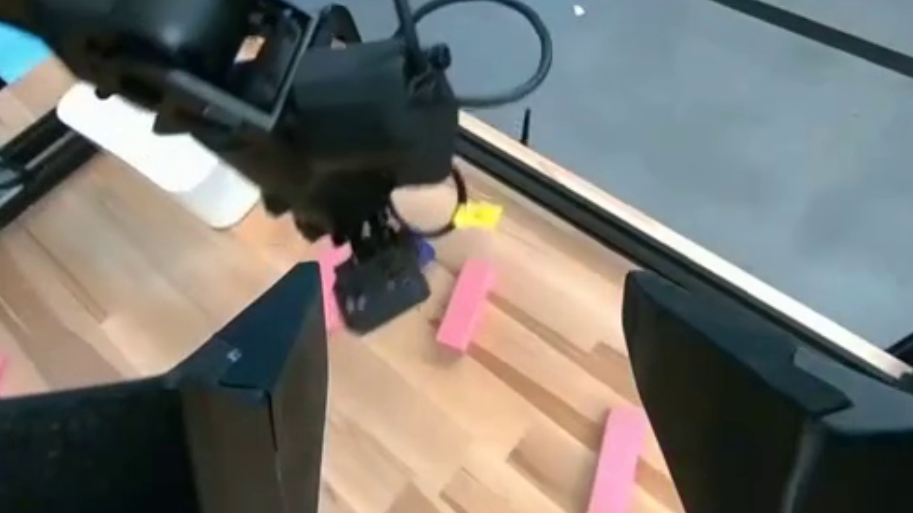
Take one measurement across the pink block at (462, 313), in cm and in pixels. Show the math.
Real size ≈ 7.5 cm
Opposite edges: (449, 347), (483, 260)
Size in pixels = √((483 − 449)² + (347 − 260)²) = 93 px
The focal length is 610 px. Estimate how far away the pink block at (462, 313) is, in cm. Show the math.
Depth = focal length × real size / size in pixels = 610 × 7.5 / 93 = 49.2 cm
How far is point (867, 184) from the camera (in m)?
1.45
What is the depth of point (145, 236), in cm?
56.5
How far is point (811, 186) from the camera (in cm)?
146.2
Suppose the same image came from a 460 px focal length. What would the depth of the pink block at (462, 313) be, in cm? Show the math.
Depth = focal length × real size / size in pixels = 460 × 7.5 / 93 = 37.1 cm
